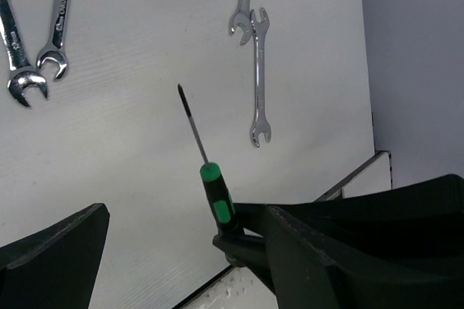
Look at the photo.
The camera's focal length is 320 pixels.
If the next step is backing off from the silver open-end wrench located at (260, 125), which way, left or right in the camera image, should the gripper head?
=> left
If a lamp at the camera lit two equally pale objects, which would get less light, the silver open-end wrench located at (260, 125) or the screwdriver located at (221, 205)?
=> the silver open-end wrench
